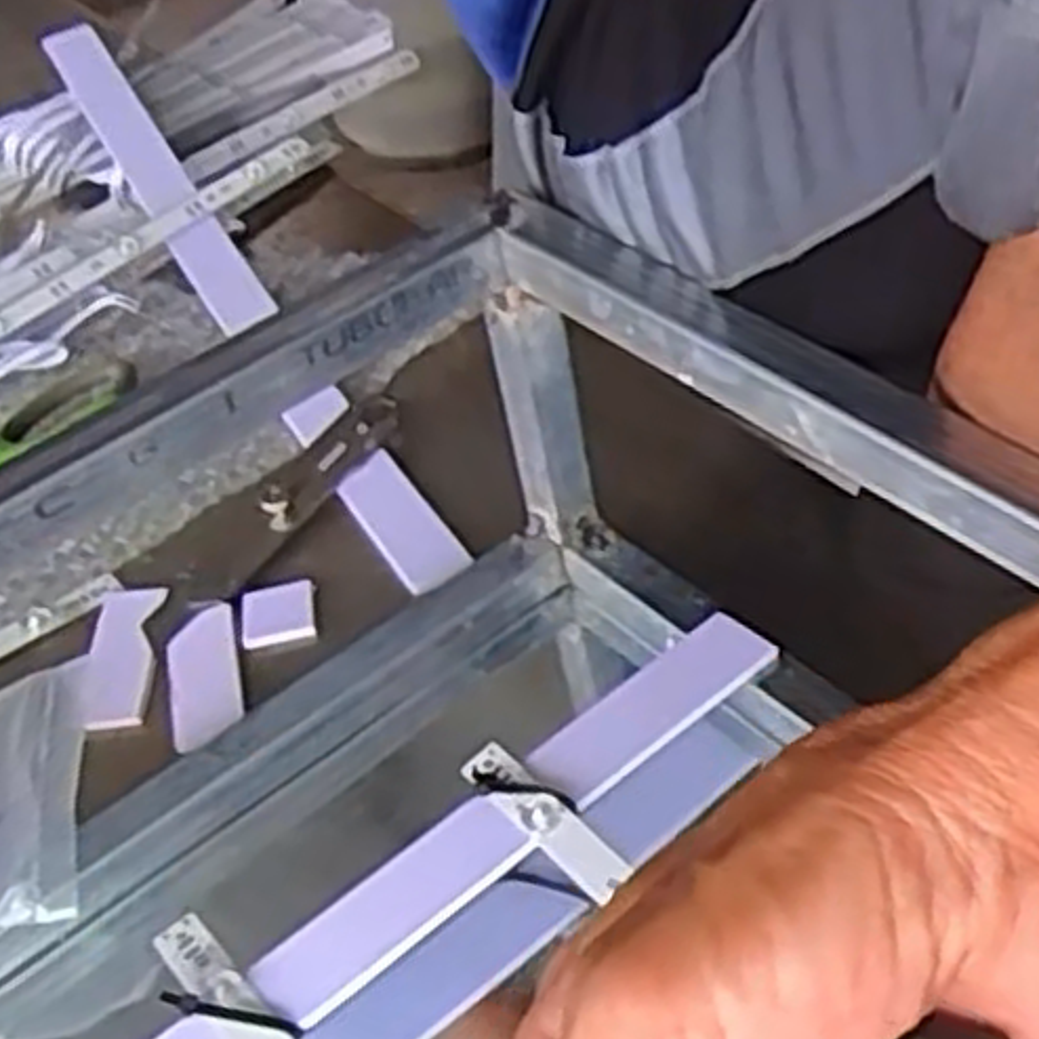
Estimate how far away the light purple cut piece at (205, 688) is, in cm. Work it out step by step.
Opposite edges: (195, 614), (209, 743)
Real size ≈ 5.0 cm
Size in pixels = √((209 - 195)² + (743 - 614)²) = 130 px
Focal length ≈ 1400 px
Depth = focal length · real size / size in pixels = 1400 · 5.0 / 130 = 53.8 cm
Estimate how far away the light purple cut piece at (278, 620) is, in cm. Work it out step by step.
Opposite edges: (239, 615), (315, 615)
Real size ≈ 3.0 cm
Size in pixels = 315 - 239 = 76 px
Depth = focal length · real size / size in pixels = 1400 · 3.0 / 76 = 55.3 cm
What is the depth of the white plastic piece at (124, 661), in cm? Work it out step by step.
Opposite edges: (132, 590), (108, 732)
Real size ≈ 5.6 cm
Size in pixels = √((132 - 108)² + (732 - 590)²) = 144 px
Depth = focal length · real size / size in pixels = 1400 · 5.6 / 144 = 54.4 cm
